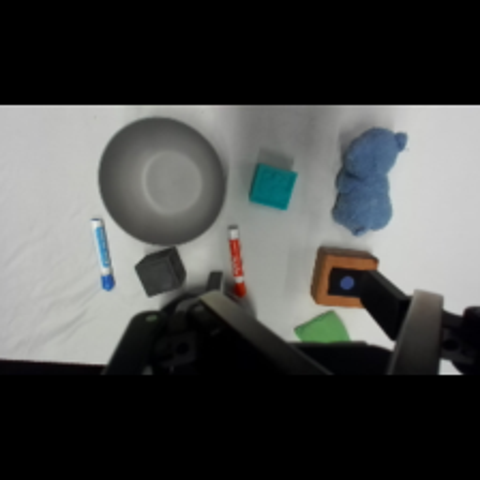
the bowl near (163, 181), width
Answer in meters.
0.173 m.
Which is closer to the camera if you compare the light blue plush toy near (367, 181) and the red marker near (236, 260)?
The light blue plush toy.
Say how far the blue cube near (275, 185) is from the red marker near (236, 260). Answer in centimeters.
14.0 cm.
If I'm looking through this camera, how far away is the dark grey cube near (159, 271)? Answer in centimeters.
39.7 cm.
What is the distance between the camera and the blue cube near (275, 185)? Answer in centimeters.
36.9 cm.
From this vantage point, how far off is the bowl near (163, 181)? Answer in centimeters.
40.9 cm.
